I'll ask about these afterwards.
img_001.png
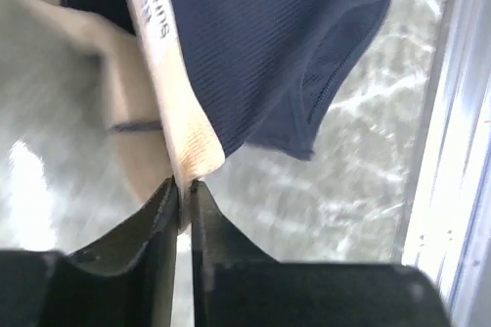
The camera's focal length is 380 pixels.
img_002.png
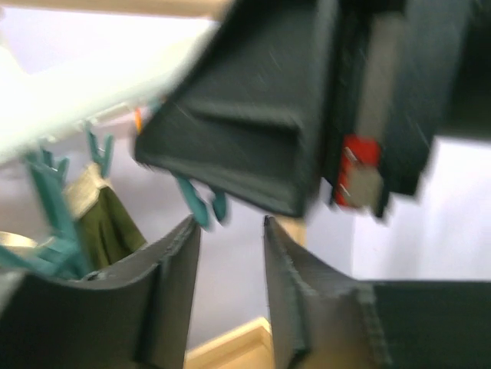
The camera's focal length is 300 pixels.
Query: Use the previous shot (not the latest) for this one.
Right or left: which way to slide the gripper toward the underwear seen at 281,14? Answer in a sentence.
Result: The underwear seen at 281,14 is positioned to the gripper's right.
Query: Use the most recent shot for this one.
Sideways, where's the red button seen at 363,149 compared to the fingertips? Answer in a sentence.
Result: Compared with the fingertips, the red button seen at 363,149 sits off to the side by 3.5cm to the right.
